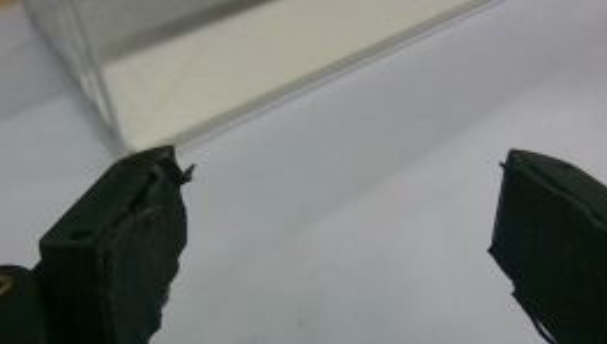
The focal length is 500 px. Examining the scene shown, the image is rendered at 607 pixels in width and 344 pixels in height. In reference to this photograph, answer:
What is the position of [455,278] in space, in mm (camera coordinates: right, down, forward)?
(72, 50, 240)

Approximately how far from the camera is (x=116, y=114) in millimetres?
277

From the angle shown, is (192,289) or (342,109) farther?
(342,109)

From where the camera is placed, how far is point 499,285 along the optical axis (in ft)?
0.78

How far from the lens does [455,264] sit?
24.5cm

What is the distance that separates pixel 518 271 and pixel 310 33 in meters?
0.27

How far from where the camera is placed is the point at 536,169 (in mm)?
91

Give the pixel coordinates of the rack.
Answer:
[81, 63]

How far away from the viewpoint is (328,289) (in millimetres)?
233

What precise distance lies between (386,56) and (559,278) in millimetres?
280

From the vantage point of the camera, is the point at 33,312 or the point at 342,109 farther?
the point at 342,109

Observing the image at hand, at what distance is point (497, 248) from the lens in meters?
0.10

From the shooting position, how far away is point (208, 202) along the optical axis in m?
0.26

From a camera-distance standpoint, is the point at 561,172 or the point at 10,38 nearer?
the point at 561,172

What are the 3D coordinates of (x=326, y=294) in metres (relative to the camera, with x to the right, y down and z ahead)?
(0.010, 0.056, 0.231)

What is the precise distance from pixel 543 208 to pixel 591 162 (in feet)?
0.79

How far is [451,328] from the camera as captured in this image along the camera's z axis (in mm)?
223

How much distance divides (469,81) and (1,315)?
319 mm
